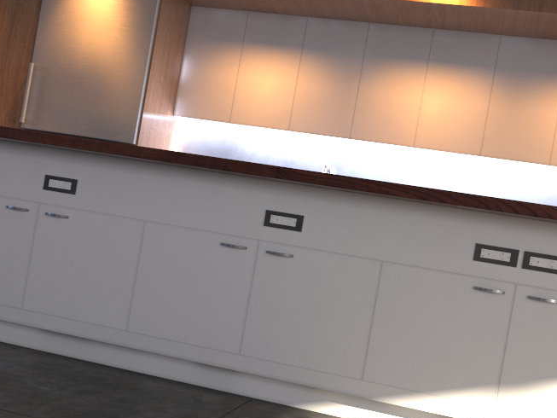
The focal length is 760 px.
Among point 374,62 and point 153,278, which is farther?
point 374,62

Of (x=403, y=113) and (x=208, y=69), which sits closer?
(x=403, y=113)

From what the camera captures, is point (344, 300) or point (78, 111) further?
point (78, 111)

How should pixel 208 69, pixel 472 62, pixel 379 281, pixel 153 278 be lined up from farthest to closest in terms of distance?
1. pixel 208 69
2. pixel 472 62
3. pixel 153 278
4. pixel 379 281

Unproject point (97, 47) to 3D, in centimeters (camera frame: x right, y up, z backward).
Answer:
(-134, 120, -567)

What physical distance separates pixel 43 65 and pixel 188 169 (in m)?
3.05

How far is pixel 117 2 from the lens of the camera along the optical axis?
567cm

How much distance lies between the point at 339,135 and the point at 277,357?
301 centimetres

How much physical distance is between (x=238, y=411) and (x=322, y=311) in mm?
526

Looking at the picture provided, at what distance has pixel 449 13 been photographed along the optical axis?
210 inches

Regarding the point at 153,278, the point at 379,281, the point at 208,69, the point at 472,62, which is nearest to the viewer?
the point at 379,281

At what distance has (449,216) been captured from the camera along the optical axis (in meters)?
2.96

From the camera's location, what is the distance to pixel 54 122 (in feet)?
18.7

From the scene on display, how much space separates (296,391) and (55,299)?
114cm

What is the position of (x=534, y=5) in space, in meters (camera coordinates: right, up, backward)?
(1.67, 1.33, -5.02)

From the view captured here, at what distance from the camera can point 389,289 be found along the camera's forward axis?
9.80 ft

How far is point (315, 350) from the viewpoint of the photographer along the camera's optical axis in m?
3.03

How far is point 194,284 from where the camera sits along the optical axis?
318 cm

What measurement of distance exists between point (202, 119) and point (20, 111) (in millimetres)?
1400

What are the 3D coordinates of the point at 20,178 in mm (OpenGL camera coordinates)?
(-1162, 135, -3418)

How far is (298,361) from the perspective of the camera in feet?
10.00

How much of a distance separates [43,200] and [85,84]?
2.48 meters

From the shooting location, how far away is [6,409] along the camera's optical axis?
7.69 feet
